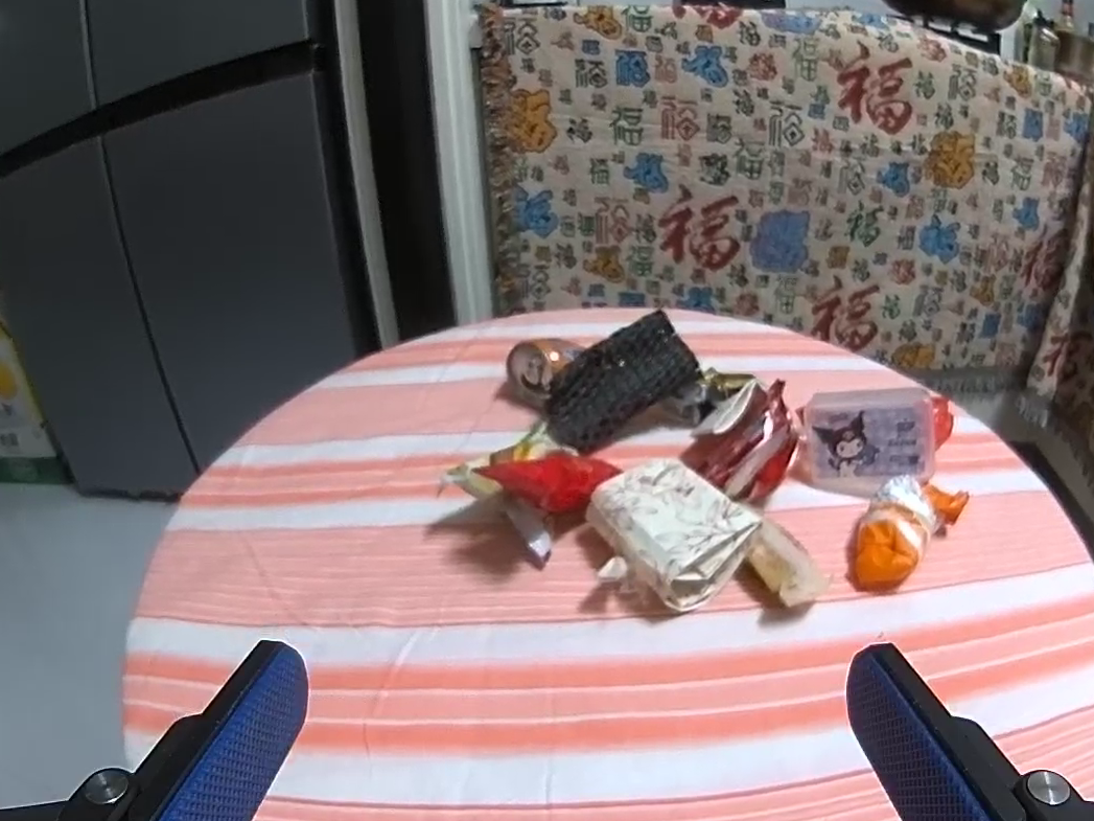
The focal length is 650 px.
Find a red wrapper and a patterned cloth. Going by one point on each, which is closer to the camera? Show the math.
Red wrapper: at (558, 482), depth ≈ 36.6 cm
Patterned cloth: at (953, 213), depth ≈ 82.6 cm
Comparison: 36.6 < 82.6
Closer to the camera: red wrapper
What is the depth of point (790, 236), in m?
0.879
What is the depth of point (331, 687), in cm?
29.4
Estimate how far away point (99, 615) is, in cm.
102.0
